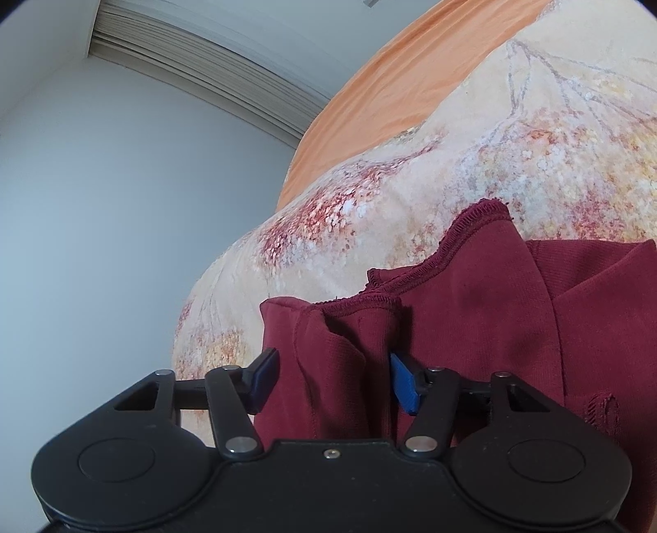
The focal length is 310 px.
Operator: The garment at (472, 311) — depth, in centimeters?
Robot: 12.8 cm
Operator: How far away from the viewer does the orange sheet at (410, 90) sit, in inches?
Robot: 21.7 in
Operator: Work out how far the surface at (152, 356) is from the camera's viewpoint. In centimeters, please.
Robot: 129.4 cm
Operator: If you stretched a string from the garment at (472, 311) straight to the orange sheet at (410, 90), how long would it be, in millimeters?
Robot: 607 mm
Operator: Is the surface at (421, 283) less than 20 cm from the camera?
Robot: yep
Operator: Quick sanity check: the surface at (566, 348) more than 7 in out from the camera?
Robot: nope
